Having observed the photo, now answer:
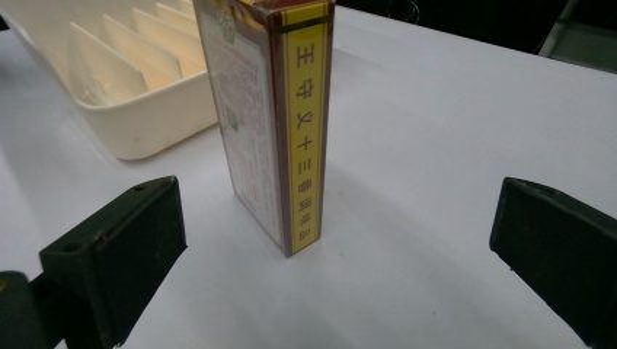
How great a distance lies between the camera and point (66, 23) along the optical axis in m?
0.254

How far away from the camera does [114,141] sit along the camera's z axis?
0.668 feet

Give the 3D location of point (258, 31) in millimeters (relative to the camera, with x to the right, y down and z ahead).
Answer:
(-15, -43, 94)

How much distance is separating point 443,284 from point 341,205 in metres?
0.071

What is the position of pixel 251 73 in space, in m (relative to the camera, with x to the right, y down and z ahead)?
(-0.020, -0.035, 0.110)

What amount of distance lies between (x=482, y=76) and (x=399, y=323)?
28.1 cm

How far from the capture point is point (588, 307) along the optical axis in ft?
0.214

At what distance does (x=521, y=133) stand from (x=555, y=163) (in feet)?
0.122

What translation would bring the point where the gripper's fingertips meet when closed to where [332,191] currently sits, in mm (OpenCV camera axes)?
(7, 5, 93)

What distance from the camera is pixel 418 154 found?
232mm

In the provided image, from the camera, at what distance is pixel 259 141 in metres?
0.130

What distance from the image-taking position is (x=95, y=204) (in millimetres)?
198

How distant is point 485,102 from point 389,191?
155 millimetres

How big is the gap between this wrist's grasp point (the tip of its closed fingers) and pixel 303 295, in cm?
6.9

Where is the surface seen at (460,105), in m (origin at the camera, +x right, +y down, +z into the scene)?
(0.136, -0.061, 0.281)

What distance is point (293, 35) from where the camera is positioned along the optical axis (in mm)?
94

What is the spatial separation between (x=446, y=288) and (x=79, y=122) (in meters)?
0.297

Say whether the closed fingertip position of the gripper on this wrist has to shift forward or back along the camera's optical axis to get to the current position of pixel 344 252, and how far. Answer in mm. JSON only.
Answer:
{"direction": "forward", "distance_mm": 60}

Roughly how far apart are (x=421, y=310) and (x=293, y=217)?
7.5cm

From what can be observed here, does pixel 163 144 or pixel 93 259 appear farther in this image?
pixel 163 144

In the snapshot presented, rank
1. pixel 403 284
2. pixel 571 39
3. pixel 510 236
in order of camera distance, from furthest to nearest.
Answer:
pixel 571 39
pixel 403 284
pixel 510 236

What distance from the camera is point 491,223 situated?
187 mm

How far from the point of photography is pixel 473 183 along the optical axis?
21.1 cm

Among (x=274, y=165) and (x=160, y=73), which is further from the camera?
(x=160, y=73)

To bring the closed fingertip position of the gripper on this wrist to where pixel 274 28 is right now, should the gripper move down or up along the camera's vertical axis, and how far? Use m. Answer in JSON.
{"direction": "up", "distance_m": 0.048}

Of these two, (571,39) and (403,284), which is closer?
(403,284)

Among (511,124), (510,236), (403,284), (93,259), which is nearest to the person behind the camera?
(93,259)
